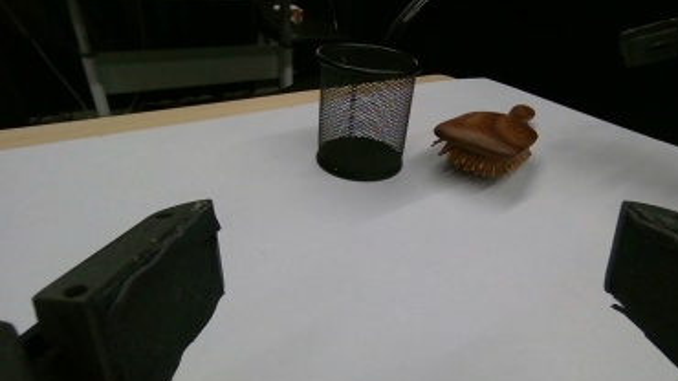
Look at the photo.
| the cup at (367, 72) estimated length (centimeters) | 13 |
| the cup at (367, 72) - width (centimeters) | 8 |
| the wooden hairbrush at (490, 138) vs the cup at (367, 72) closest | cup |
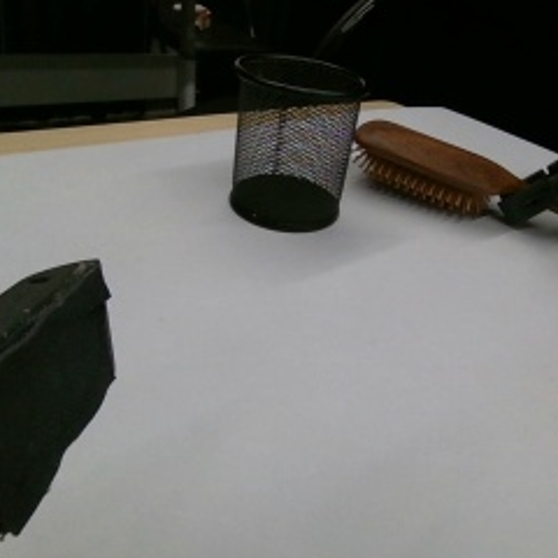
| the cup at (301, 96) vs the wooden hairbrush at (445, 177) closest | cup |
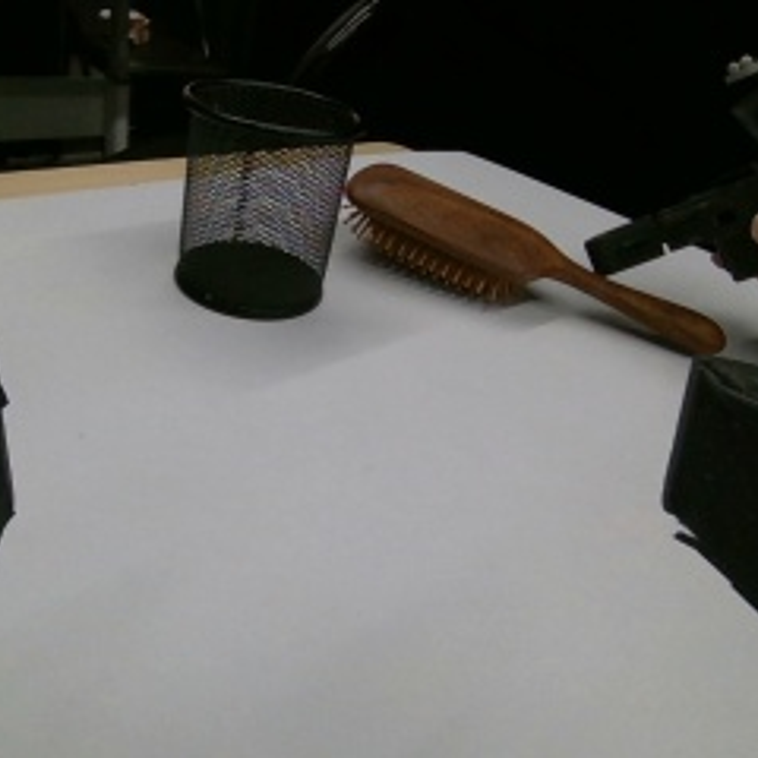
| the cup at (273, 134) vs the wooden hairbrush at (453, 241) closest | cup |
